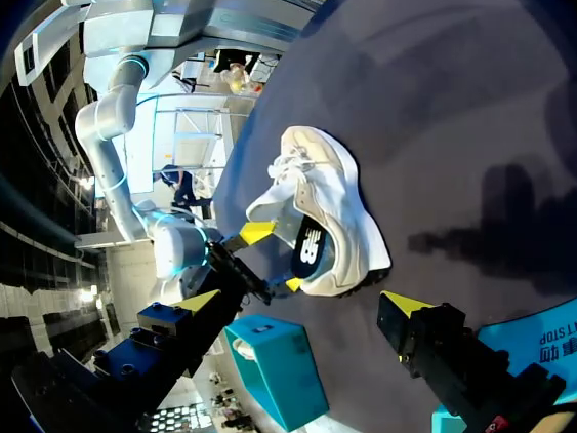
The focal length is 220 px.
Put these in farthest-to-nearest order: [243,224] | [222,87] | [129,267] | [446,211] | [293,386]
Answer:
1. [129,267]
2. [222,87]
3. [243,224]
4. [293,386]
5. [446,211]

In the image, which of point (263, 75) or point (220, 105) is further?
point (220, 105)

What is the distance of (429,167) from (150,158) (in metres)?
2.248

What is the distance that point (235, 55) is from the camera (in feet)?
6.537

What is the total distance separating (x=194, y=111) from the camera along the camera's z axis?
2856mm

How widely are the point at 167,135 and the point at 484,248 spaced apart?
13.699 ft

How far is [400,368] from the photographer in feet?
0.824

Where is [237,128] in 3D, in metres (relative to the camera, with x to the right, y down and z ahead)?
(-0.775, -1.295, 2.979)

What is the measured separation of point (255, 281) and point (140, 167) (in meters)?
2.078

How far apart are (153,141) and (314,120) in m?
2.075

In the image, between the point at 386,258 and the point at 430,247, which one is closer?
the point at 430,247

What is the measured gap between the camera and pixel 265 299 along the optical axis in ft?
1.046

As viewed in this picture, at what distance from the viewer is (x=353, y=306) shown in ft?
1.118

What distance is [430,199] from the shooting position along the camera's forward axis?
0.216 m

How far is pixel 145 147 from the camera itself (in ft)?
5.677

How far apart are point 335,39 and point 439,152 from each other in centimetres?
29.1

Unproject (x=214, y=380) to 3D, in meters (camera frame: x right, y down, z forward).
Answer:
(-2.788, 5.935, 5.900)

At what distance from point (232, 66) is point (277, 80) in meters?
2.173

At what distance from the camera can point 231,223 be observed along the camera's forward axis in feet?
2.939

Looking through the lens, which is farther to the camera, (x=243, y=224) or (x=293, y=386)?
(x=243, y=224)

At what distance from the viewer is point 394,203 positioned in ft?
0.861

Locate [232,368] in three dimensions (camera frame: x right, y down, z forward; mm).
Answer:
(-1845, 4772, 5429)

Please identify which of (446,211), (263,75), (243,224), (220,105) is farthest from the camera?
(220,105)
